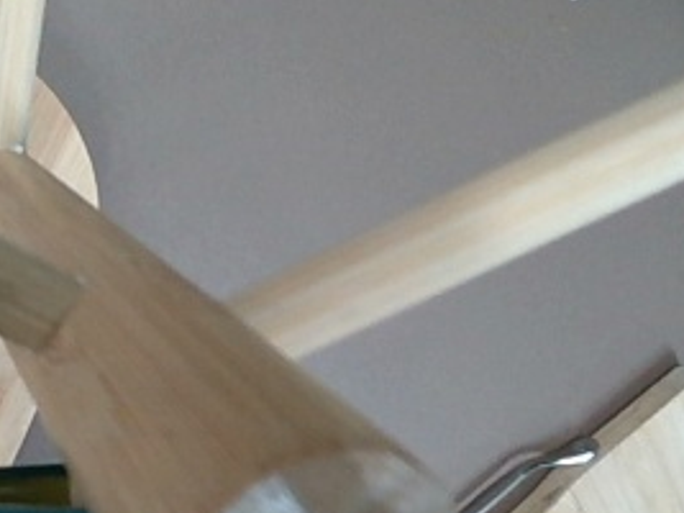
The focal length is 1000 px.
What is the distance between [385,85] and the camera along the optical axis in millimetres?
393

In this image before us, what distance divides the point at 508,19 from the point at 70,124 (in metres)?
0.179

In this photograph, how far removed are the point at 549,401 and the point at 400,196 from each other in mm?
132

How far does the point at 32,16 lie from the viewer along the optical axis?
0.198 m

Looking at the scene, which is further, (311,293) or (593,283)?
(593,283)

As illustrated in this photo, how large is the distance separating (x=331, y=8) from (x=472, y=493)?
0.227m

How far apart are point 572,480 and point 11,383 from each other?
0.267m

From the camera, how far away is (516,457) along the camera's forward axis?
47.0 centimetres

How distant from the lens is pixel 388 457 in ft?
0.234

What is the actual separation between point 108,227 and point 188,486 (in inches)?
2.84

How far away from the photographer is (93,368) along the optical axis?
9.4 cm

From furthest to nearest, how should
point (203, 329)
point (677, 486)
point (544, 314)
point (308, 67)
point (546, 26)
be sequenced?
point (677, 486) → point (544, 314) → point (546, 26) → point (308, 67) → point (203, 329)

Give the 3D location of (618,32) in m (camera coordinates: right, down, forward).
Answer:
(0.110, -0.089, 0.437)

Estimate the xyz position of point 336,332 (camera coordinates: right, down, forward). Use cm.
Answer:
(-0.1, 0.8, 11.0)

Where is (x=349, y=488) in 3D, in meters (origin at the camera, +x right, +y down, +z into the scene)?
(0.001, 0.016, 0.069)

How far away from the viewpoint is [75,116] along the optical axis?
0.340 meters

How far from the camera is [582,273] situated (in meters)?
0.461

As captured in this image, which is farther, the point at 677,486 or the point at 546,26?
the point at 677,486

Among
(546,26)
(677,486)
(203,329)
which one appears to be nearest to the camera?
(203,329)

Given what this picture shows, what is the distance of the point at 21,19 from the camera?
19.7cm

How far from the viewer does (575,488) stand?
1.543ft

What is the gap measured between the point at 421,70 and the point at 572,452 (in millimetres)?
196

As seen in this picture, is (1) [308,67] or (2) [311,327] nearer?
(2) [311,327]
